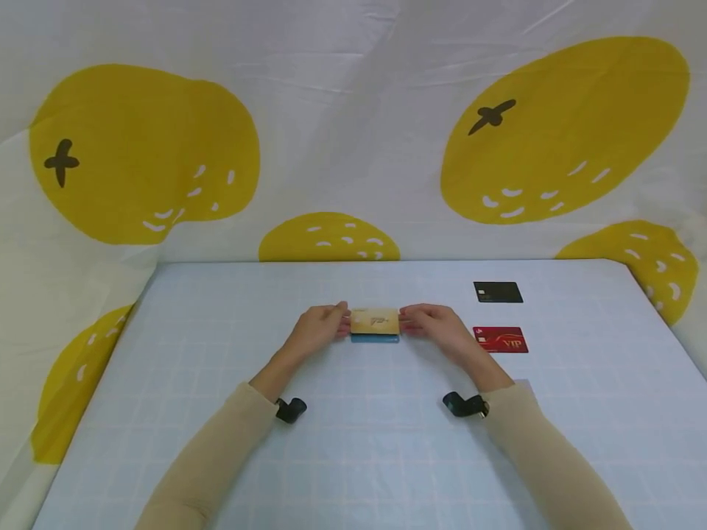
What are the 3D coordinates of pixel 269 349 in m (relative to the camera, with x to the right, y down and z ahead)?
(-0.151, 0.168, 0.602)

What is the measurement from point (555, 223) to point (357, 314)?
42.0 cm

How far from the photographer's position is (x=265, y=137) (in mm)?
494

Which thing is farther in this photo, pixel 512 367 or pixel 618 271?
pixel 618 271

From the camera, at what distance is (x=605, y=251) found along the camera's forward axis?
2.425 ft

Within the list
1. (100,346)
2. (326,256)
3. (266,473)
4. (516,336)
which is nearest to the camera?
(266,473)

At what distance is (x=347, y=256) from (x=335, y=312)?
23.1cm

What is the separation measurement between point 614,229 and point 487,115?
0.401 metres

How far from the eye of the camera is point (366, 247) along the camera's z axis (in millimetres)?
717

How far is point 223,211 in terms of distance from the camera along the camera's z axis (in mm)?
619

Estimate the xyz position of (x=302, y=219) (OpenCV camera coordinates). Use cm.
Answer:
(-9.7, -9.6, 64.7)

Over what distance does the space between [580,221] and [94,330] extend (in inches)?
33.99

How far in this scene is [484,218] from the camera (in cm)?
65.5

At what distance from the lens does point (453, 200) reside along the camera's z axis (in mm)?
614

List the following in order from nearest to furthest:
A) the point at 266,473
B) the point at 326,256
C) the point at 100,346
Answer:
the point at 266,473 < the point at 100,346 < the point at 326,256

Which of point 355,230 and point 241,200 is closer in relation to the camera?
point 241,200

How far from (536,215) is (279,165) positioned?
471 mm

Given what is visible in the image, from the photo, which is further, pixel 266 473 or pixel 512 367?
pixel 512 367

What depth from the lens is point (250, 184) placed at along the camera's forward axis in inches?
22.54

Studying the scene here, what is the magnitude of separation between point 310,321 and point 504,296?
1.326 ft

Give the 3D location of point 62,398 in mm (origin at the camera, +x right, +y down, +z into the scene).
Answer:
(-413, 211, 459)

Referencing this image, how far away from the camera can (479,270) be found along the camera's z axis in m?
0.742

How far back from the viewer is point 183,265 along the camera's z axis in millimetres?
716
